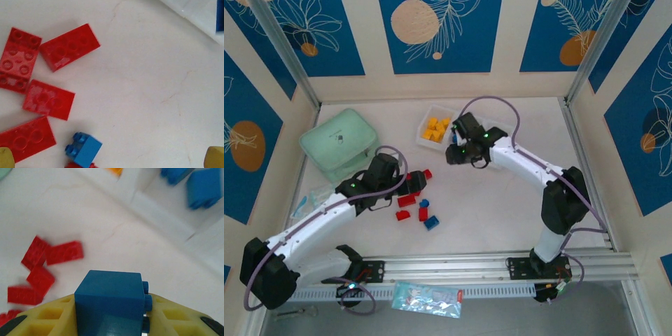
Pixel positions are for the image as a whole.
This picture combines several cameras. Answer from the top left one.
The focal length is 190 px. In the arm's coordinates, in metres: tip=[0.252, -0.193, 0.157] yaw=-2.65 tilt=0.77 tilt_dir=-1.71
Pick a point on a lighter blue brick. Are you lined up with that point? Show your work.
Lighter blue brick: at (83, 148)
Spot straight below the gripper: (51, 135)
Offset right in the picture ≈ 0.032 m
Offset up in the picture ≈ -0.015 m
Picture right, in the arm's axes = (cos(yaw), sin(yaw)) = (cos(-2.65), sin(-2.65)) = (-0.882, -0.472)
Picture up, in the arm's axes = (-sin(yaw), cos(yaw)) = (0.472, -0.882)
Move = offset right · picture right + offset up · picture up = 0.032 · (-0.882, -0.472) + (-0.015) · (0.472, -0.882) = (-0.035, -0.002) m
New position = tip + move = (0.252, -0.193) + (-0.035, -0.002) = (0.217, -0.195) m
Length of the move = √((-0.035)² + (-0.002)²) = 0.035 m
Lined up (within 0.02 m)? 0.035 ≥ 0.02, so no
